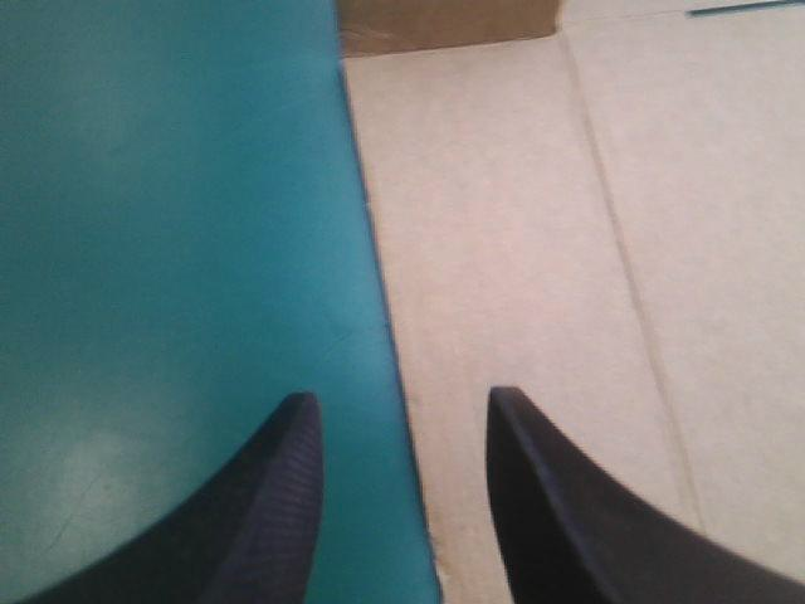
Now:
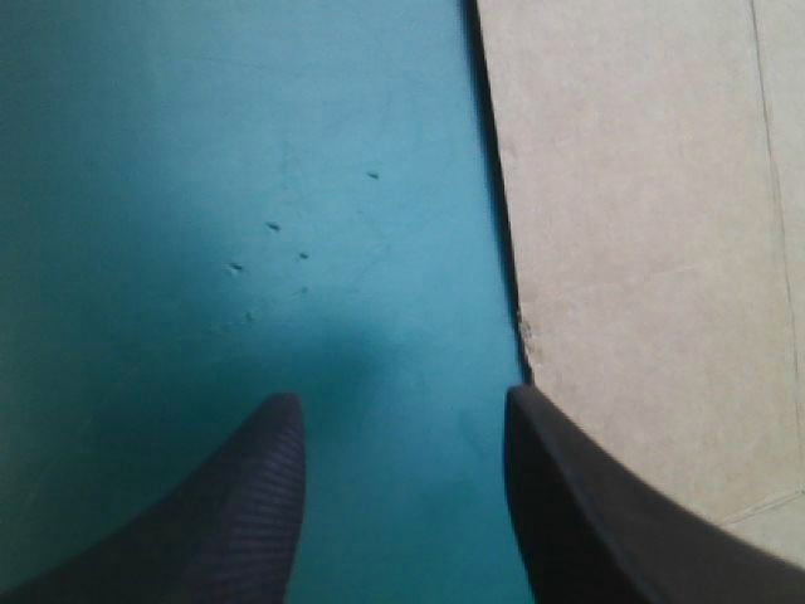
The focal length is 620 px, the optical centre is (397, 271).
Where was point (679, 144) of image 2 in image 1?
[753, 236]
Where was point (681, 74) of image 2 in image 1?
[753, 186]
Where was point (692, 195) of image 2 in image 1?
[766, 277]
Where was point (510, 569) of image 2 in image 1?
hidden
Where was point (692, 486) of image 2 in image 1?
[770, 525]
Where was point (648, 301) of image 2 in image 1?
[725, 355]
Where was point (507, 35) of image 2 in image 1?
[608, 153]
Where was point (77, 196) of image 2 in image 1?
[327, 229]
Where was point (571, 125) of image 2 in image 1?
[657, 215]
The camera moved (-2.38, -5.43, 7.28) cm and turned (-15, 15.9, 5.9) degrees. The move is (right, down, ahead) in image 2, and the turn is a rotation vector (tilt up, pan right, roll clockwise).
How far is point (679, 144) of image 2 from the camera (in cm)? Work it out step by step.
In image 1: (753, 236)
Lens distortion: small
Without the rotation = (753, 236) rotated by (15, -15.9, -5.9) degrees = (550, 53)
Disparity in x = 550 - 679 = -129 px
Pixels from centre = 550 - 397 = 153 px
Depth = (focal length · move right - pixels from centre · move ahead) / disparity = (620 · (-2.38) - 153 · 7.28) / (-129) = (-1475.6 - 1113.84) / (-129) = -2589.44 / (-129) = 20.1 cm
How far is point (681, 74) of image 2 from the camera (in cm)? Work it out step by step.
In image 1: (753, 186)
Lens distortion: small
Without the rotation = (753, 186) rotated by (15, -15.9, -5.9) degrees = (550, 2)
Disparity in x = 550 - 681 = -131 px
Pixels from centre = 550 - 397 = 153 px
Depth = (focal length · move right - pixels from centre · move ahead) / disparity = (620 · (-2.38) - 153 · 7.28) / (-131) = (-1475.6 - 1113.84) / (-131) = -2589.44 / (-131) = 19.8 cm
